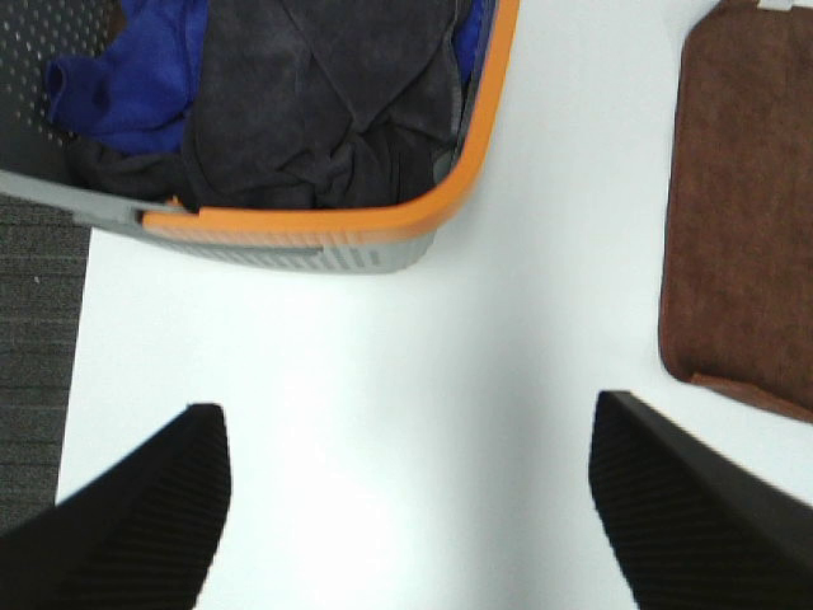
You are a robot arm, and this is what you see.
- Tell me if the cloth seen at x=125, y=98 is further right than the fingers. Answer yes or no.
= No.
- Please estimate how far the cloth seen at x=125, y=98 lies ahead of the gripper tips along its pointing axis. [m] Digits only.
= 0.318
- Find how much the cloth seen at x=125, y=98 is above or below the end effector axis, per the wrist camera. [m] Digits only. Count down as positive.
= -0.036
